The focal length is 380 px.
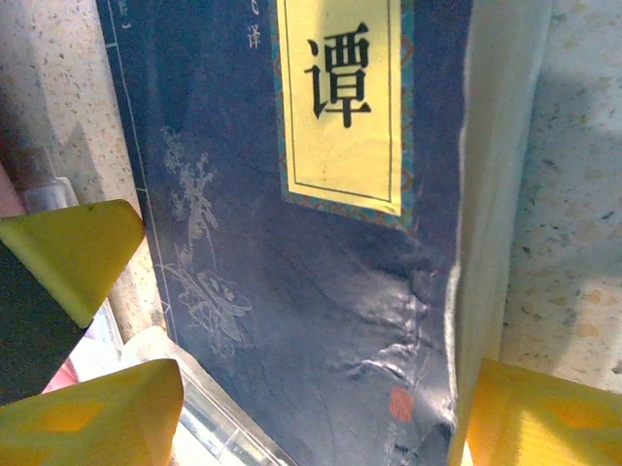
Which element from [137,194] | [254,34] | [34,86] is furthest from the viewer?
[34,86]

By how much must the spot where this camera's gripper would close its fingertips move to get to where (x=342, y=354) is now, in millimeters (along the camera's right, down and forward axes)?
(7, -1, 14)

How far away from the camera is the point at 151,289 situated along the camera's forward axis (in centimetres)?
17.9

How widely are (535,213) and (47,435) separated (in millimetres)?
101

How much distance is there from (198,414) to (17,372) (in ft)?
0.294

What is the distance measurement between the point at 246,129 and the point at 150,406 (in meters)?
0.068

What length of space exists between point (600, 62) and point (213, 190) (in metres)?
0.098

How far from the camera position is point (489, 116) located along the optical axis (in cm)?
6.4

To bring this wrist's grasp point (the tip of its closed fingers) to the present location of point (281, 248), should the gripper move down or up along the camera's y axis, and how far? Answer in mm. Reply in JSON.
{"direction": "up", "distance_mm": 31}

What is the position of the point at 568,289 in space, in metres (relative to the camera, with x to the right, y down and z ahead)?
(0.057, 0.012, 0.084)

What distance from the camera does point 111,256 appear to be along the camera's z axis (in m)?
0.115

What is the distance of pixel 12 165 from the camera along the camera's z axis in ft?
0.703

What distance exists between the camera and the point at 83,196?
0.184 meters

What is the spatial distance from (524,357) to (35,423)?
0.347 feet

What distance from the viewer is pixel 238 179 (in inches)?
4.24

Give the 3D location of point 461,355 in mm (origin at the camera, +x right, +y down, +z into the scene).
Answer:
(31, 24, 78)

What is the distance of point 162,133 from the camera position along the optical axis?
0.407 feet

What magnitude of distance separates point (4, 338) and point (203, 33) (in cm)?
9.1

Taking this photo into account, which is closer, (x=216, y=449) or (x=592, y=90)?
(x=592, y=90)

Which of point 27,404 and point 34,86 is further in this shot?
point 34,86

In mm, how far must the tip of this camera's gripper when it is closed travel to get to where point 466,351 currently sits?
36

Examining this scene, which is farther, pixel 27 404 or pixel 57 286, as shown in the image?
pixel 57 286

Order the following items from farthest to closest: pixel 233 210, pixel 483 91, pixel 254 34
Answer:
pixel 233 210
pixel 254 34
pixel 483 91

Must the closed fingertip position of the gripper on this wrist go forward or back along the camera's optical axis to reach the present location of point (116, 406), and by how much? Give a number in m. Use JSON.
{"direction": "back", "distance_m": 0.025}

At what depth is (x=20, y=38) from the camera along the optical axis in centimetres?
16.7

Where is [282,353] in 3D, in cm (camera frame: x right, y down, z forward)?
(-1.0, 3.9, 12.6)

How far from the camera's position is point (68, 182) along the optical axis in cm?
18.2
